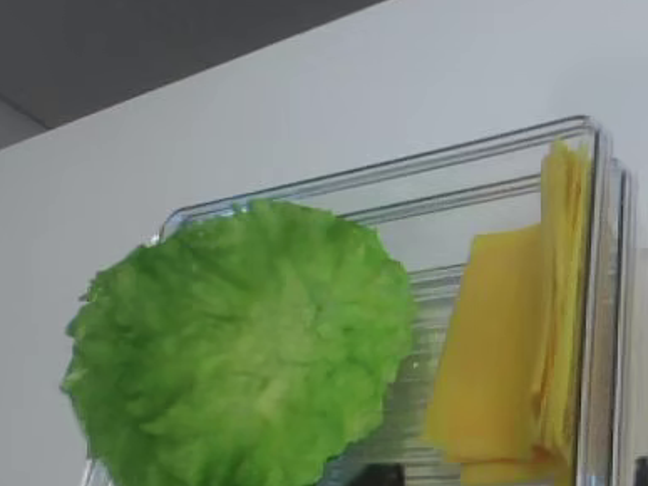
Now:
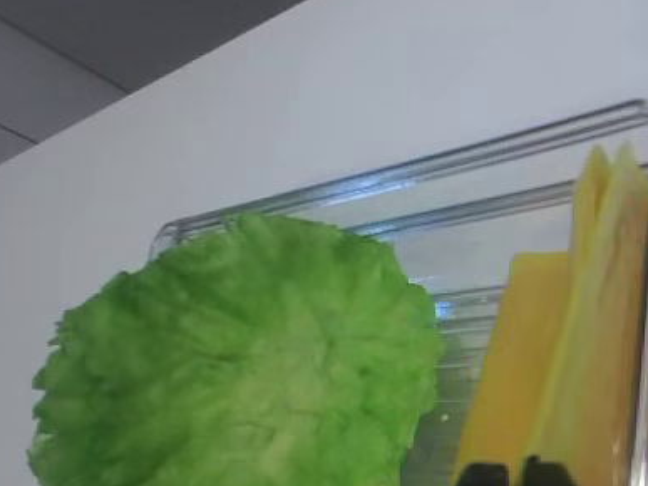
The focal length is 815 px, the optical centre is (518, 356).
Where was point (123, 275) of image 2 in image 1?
[141, 248]
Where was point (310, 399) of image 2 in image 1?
[301, 353]
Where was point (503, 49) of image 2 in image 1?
[453, 89]
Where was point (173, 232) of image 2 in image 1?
[183, 215]
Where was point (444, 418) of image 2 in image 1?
[415, 365]
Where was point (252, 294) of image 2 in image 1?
[252, 267]
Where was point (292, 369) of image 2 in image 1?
[285, 329]
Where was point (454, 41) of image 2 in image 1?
[410, 81]
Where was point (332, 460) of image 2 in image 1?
[321, 399]
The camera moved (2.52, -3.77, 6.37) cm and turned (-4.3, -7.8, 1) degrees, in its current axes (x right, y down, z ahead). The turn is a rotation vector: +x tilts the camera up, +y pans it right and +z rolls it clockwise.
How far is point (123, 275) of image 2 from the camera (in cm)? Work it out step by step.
Same point in image 1: (141, 248)
Lens distortion: small
Corrected for the turn = (141, 248) rotated by (4.3, 7.8, -1) degrees = (263, 198)
Parallax in x = 263 - 123 = 140 px
Pixels from centre = 263 - 518 = -255 px
Depth = (focal length · move right - pixels from centre · move ahead) / parallax = (815 · 2.52 - (-255) · 6.37) / 140 = (2053.8 - (-1624.35)) / 140 = 3678.15 / 140 = 26.3 cm
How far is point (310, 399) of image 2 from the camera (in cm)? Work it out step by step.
Same point in image 1: (301, 353)
Lens distortion: small
Corrected for the turn = (301, 353) rotated by (4.3, 7.8, -1) degrees = (415, 295)
Parallax in x = 415 - 310 = 105 px
Pixels from centre = 415 - 518 = -103 px
Depth = (focal length · move right - pixels from centre · move ahead) / parallax = (815 · 2.52 - (-103) · 6.37) / 105 = (2053.8 - (-656.11)) / 105 = 2709.91 / 105 = 25.8 cm
